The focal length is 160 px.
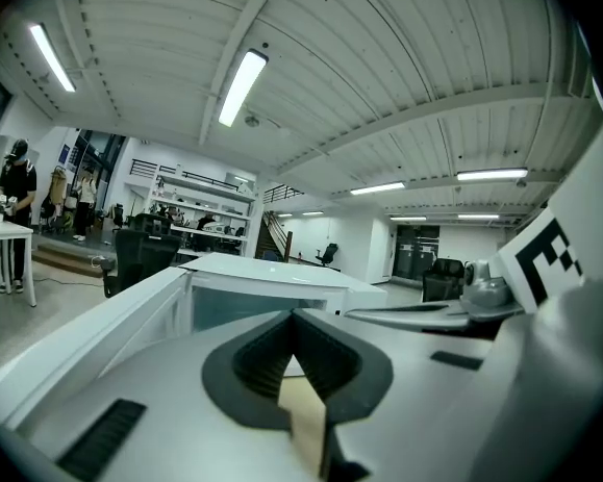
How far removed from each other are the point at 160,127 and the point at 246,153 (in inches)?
77.58

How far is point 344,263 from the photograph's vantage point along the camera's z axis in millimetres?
5302

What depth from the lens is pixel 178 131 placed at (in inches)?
86.79

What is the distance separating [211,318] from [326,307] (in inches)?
14.83

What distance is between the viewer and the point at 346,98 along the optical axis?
1.512m

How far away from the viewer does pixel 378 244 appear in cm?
506.5

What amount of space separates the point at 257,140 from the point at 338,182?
2.460m

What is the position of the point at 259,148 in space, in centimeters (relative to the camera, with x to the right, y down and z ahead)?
(-87.0, -197.9, 294.6)

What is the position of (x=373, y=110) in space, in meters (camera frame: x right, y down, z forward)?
(0.993, -1.710, 1.615)

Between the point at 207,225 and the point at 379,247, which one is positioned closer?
the point at 207,225

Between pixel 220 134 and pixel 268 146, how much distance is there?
994 millimetres

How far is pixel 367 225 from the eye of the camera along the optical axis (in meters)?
4.967

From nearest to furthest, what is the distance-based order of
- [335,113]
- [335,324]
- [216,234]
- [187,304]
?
[335,324] < [187,304] < [335,113] < [216,234]

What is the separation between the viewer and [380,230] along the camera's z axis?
5.091 metres

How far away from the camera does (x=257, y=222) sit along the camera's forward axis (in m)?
3.538

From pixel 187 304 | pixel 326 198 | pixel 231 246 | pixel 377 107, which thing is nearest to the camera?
pixel 187 304

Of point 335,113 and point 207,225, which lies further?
point 207,225

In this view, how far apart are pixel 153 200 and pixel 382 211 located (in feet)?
20.395

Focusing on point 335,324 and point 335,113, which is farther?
point 335,113

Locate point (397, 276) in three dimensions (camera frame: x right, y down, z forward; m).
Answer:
(3.575, 1.347, 5.387)

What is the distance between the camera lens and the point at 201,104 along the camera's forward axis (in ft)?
5.288

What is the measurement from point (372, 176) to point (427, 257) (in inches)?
140.45

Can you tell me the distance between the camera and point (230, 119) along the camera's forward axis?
5.284 feet
